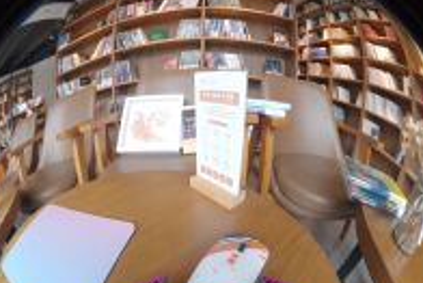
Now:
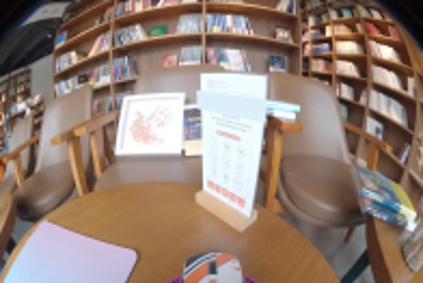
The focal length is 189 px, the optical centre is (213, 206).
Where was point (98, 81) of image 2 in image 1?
[100, 83]
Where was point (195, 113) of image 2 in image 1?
[192, 113]
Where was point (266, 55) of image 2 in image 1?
[263, 59]
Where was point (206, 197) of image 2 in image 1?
[199, 181]
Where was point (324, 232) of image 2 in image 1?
[320, 228]
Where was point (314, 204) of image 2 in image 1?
[305, 196]
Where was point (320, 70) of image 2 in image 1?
[318, 74]
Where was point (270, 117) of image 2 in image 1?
[262, 115]
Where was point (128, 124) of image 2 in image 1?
[129, 123]
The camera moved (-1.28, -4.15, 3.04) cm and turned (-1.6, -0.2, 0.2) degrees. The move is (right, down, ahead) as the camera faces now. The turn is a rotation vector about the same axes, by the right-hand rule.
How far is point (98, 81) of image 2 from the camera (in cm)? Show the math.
Match in image 1: (100, 83)
Lens distortion: too large to triangulate
Estimated depth ≈ 129.2 cm
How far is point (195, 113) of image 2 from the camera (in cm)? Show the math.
Match in image 1: (192, 113)
Lens distortion: too large to triangulate
Estimated depth ≈ 71.4 cm
